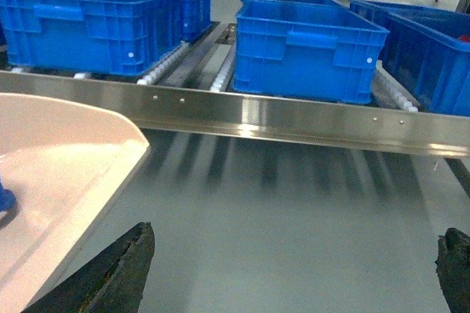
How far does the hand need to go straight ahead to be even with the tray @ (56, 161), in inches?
6.6 inches
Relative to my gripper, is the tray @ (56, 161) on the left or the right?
Left
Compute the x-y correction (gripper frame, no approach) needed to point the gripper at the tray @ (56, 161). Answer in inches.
7.3 inches to the left, 3.4 inches down
